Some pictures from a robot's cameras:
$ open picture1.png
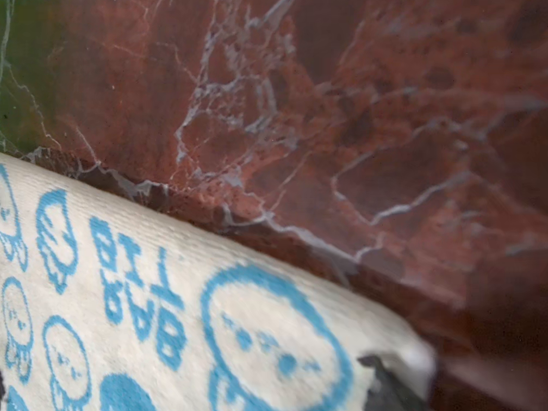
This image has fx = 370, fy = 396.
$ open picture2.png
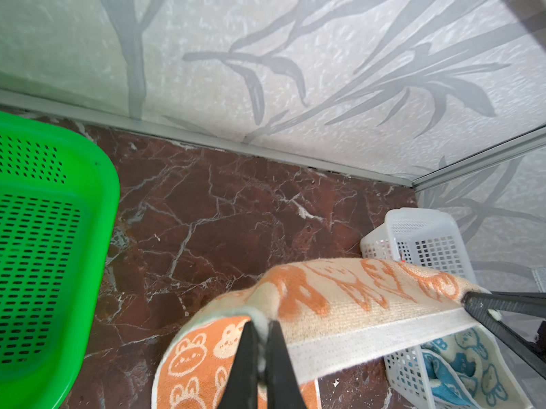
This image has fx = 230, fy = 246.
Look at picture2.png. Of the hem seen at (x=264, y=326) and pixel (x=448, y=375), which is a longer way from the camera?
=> Pixel (x=448, y=375)
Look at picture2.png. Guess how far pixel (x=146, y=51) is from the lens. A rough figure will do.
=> 29 cm
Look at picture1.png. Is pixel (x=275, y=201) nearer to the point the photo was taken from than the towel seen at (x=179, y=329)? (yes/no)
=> Yes
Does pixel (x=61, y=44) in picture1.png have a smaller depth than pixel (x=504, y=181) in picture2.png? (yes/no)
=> Yes
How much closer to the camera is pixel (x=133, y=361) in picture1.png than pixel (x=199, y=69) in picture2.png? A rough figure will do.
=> 16 cm
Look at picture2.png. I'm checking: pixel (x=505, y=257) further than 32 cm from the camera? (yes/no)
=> Yes
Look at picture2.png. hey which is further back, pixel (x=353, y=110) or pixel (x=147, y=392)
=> Pixel (x=353, y=110)
